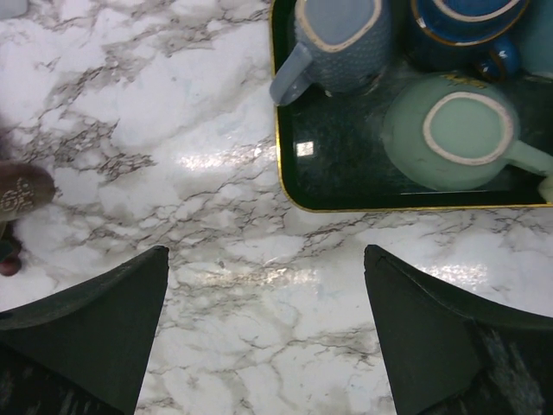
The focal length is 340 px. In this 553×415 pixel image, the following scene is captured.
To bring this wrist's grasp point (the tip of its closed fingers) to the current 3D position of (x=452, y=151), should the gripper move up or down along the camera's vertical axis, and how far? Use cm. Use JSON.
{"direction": "up", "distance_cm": 5.5}

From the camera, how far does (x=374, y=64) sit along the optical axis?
8.76 inches

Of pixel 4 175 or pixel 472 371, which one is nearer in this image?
pixel 472 371

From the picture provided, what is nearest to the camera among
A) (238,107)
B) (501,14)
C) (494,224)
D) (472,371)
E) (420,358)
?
(472,371)

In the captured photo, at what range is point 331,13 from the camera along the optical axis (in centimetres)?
18.7

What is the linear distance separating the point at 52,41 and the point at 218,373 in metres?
0.380

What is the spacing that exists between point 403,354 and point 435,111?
6.20 inches

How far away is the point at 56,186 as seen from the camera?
0.366 metres

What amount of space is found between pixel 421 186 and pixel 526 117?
0.088 meters

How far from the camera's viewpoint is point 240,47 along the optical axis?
0.294 meters

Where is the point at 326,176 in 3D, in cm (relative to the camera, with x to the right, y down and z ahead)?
(4.0, -2.8, 29.0)

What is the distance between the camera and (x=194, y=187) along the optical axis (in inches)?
12.83

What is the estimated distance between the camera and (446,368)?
0.077 metres

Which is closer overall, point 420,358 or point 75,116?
point 420,358

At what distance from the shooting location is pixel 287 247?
313mm

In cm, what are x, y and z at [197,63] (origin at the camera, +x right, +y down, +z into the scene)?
(-7.4, -13.2, 30.6)

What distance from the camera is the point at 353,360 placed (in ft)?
1.032

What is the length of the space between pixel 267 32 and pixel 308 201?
148 mm

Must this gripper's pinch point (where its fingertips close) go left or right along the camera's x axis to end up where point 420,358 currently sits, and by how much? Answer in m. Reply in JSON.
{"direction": "right", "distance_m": 0.044}

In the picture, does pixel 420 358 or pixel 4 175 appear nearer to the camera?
pixel 420 358

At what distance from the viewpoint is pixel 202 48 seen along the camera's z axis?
30.2 cm

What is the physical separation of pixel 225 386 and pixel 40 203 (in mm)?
273

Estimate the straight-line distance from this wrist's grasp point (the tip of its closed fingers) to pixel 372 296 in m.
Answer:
0.048

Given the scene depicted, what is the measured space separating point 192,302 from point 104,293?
26.6 cm

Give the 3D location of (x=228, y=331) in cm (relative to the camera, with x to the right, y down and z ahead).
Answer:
(-5.1, 12.4, 34.3)

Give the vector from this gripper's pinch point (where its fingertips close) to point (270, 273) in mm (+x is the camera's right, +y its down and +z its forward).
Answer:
(-2, 41, 172)

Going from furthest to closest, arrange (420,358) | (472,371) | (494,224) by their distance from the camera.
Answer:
(494,224), (420,358), (472,371)
